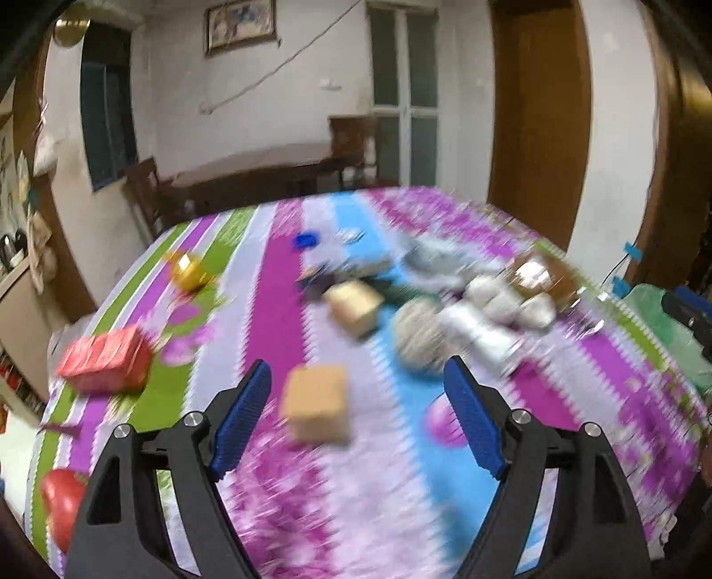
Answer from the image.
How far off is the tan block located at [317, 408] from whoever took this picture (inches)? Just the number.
6.1
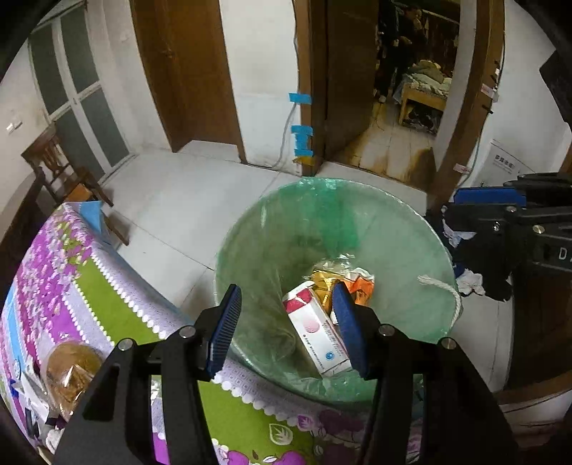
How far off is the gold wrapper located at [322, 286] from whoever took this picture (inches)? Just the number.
12.8
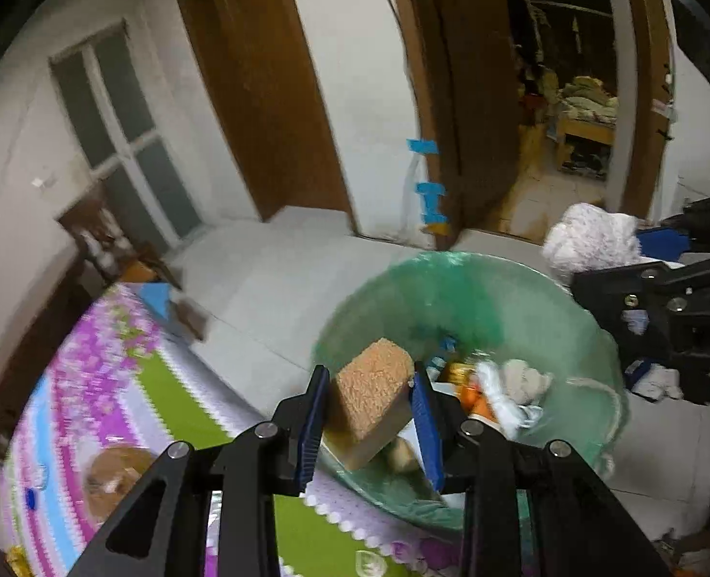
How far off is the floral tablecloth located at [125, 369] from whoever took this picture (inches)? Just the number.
10.7
